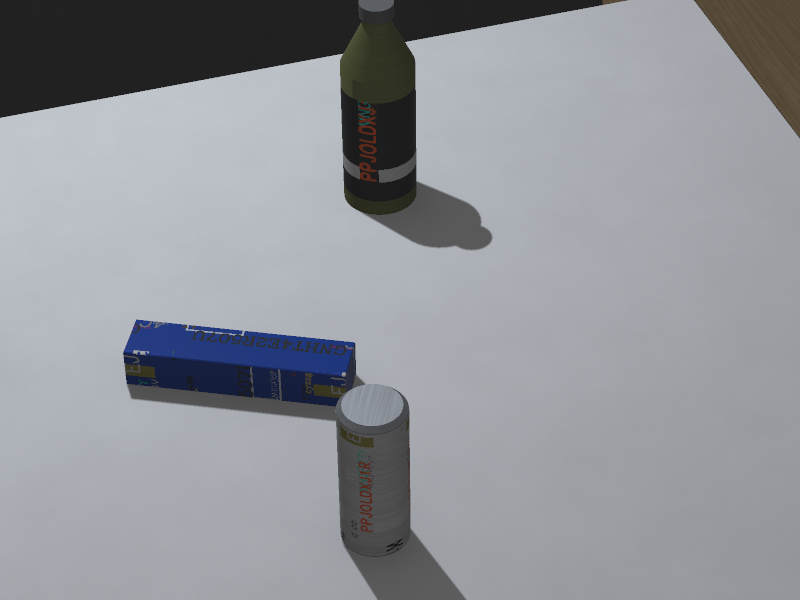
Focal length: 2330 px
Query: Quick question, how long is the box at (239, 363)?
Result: 0.19 m
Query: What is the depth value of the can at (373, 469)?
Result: 1.68 m
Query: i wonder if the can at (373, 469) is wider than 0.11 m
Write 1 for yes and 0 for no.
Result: 0
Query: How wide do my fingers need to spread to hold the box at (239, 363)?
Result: 0.05 m
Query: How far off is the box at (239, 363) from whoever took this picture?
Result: 1.86 m
